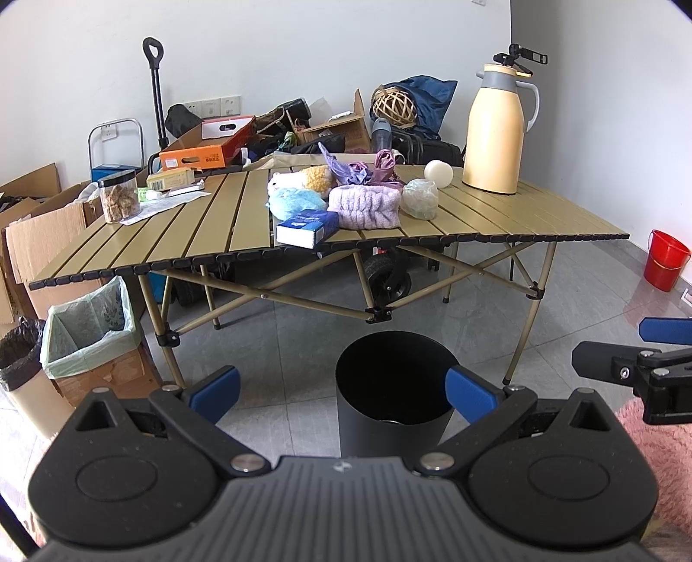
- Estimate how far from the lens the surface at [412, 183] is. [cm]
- around 47.5 cm
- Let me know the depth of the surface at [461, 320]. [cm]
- around 108.5 cm
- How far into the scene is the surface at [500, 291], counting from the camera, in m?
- around 1.244 m
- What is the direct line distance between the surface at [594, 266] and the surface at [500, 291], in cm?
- around 83.9 cm
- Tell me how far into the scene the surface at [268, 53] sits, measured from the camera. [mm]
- around 1089 mm
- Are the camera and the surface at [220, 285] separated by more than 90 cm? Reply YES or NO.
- NO
